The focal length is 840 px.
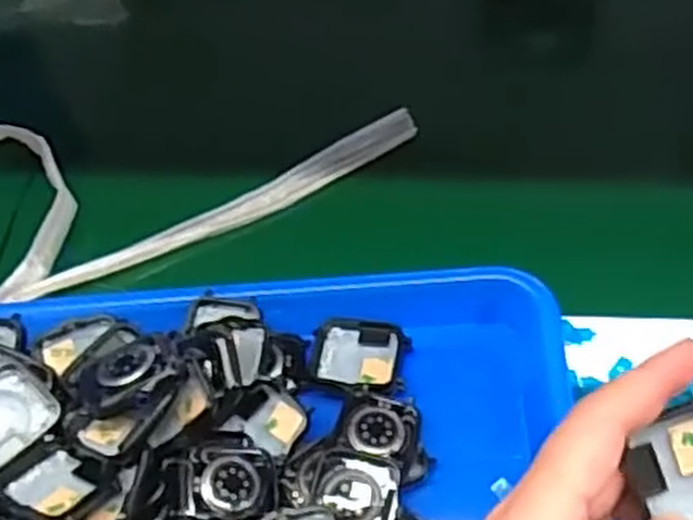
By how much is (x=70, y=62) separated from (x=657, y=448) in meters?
2.330

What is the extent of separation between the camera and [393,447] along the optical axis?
367mm

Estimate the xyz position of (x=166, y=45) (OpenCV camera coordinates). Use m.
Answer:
(-0.490, -0.600, 2.481)

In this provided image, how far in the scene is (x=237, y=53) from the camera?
101.36 inches

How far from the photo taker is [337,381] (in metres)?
0.411

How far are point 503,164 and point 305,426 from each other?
96.2cm

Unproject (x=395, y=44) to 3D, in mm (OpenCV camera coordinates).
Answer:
(83, -335, 1335)

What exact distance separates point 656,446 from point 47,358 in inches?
11.88

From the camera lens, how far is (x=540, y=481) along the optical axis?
22.0 cm

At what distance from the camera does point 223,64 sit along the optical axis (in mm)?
2574

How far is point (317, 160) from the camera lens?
0.513 metres

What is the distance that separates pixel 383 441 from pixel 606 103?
38.17 inches

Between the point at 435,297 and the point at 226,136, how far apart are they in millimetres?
2270

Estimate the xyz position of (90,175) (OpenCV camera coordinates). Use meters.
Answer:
(-0.691, -0.227, 2.440)

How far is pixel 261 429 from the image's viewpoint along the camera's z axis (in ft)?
1.312

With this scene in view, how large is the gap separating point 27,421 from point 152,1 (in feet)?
7.292

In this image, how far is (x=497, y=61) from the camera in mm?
1188

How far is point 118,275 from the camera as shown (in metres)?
0.491
